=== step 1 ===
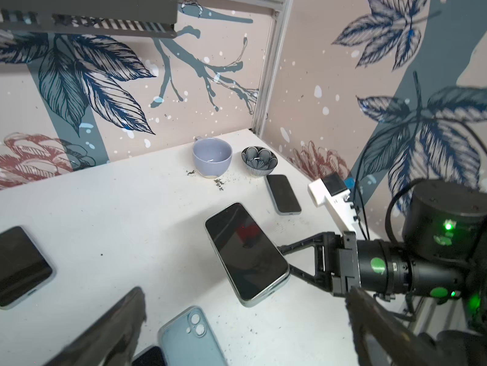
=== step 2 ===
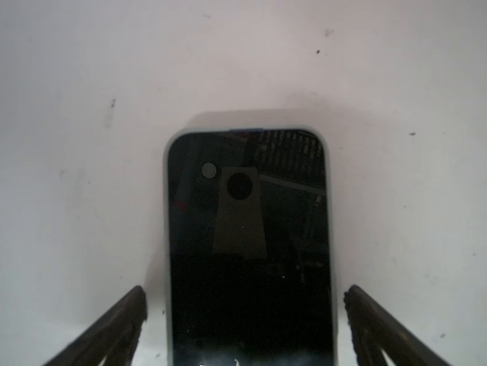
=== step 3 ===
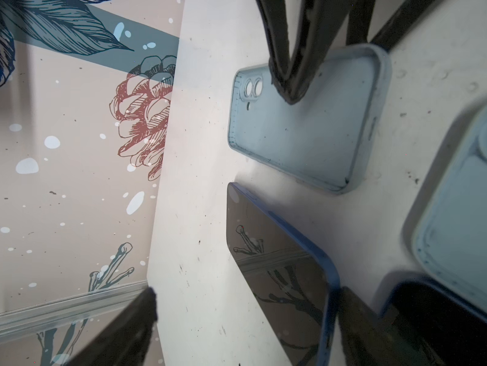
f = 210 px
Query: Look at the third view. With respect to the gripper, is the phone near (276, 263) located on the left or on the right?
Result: Should be right.
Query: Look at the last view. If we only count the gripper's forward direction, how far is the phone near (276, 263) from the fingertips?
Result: About 4.9 centimeters, forward only.
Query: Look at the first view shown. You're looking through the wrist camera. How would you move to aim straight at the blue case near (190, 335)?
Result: I'd say 8.7 centimeters left and 28.1 centimeters down.
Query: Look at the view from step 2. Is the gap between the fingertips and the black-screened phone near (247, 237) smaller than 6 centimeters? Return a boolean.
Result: True
